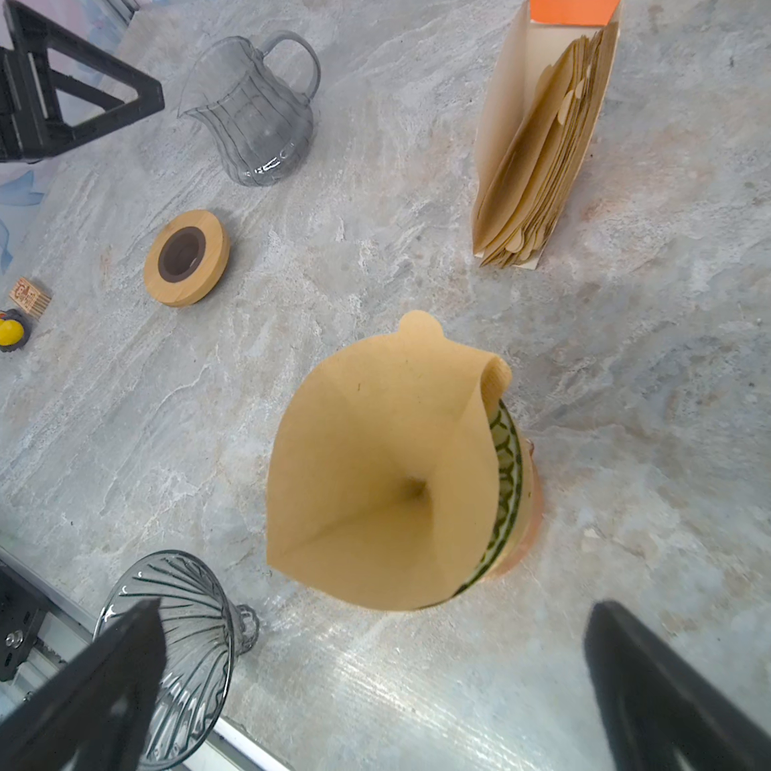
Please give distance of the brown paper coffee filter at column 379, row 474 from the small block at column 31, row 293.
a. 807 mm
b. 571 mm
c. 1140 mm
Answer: b
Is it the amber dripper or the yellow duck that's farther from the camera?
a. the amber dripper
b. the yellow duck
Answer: b
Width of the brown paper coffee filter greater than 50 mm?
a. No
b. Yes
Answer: b
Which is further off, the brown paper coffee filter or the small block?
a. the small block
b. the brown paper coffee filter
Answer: a
